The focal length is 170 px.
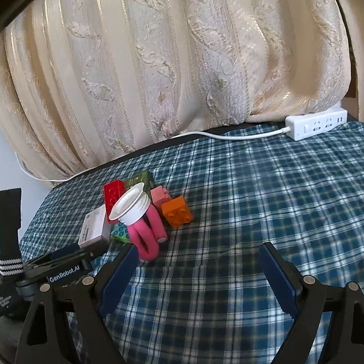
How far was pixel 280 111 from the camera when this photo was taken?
300mm

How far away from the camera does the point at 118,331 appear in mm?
134

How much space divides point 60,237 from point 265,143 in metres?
0.502

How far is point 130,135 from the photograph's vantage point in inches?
18.57

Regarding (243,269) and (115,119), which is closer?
(243,269)

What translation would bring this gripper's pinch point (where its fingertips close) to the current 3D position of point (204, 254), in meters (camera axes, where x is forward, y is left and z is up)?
(0.058, -0.011, -0.034)

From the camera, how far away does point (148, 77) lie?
354mm

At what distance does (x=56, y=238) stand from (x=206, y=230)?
1.226ft

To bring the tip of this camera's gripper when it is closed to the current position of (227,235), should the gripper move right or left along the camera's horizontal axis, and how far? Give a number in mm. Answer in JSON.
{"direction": "right", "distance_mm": 39}

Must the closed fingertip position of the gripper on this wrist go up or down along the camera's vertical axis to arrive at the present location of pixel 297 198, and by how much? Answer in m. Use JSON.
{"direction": "up", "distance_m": 0.029}

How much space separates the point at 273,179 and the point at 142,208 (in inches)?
7.36

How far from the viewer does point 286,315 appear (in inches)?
3.80

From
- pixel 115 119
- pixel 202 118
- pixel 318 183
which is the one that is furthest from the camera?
pixel 115 119

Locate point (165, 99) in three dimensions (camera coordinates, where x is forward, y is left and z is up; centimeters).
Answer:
(38.4, 4.2, 20.0)

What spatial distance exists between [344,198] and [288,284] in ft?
0.621

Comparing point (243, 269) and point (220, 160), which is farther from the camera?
point (220, 160)

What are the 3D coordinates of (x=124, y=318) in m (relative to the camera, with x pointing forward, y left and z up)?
(0.147, 0.073, -0.155)

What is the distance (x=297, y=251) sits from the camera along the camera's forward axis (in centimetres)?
13.8

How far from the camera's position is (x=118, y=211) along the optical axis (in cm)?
21.8

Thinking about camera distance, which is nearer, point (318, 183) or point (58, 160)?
point (318, 183)

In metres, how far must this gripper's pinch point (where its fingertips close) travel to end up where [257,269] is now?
0.074

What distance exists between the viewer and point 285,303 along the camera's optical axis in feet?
0.182

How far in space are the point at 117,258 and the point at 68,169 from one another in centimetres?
65.2

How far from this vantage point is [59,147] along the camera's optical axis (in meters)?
0.490

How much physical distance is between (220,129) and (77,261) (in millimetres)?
396

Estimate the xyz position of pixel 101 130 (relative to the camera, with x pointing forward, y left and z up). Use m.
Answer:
(0.461, 0.241, 0.156)

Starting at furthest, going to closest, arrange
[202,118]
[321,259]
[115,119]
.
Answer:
[115,119] → [202,118] → [321,259]
